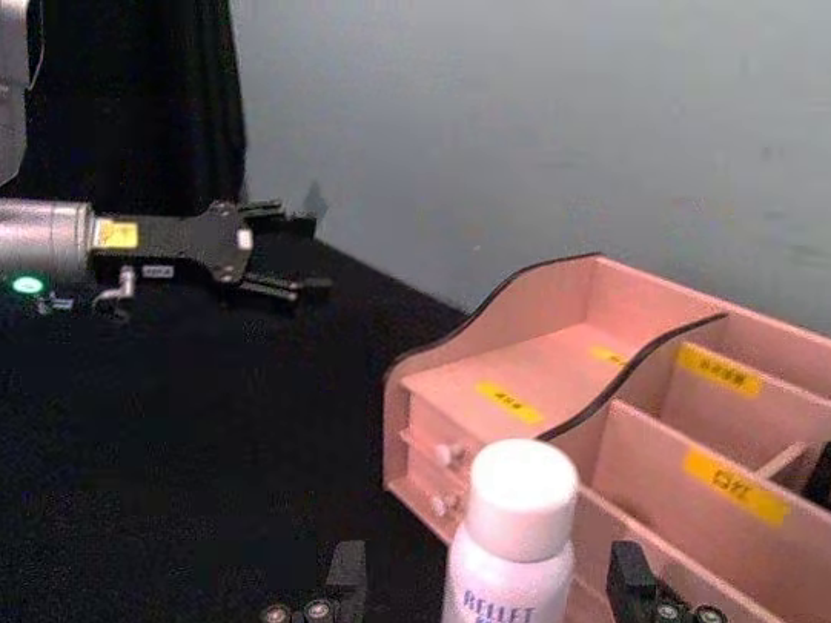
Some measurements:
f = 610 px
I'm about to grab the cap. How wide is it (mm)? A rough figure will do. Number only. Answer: 33
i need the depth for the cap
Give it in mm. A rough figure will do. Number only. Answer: 195
